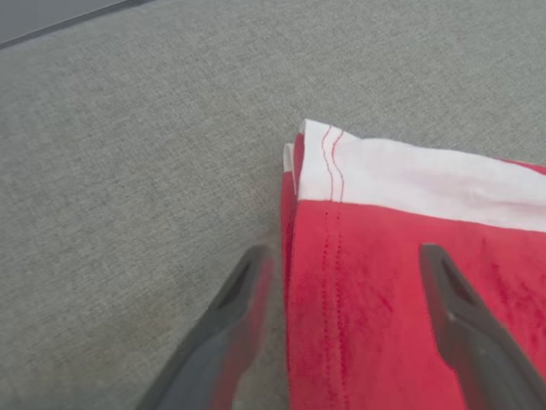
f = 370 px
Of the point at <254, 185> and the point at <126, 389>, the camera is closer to the point at <126, 389>.
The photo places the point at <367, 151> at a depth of 16.9 cm.
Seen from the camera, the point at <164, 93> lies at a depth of 18.2 cm.
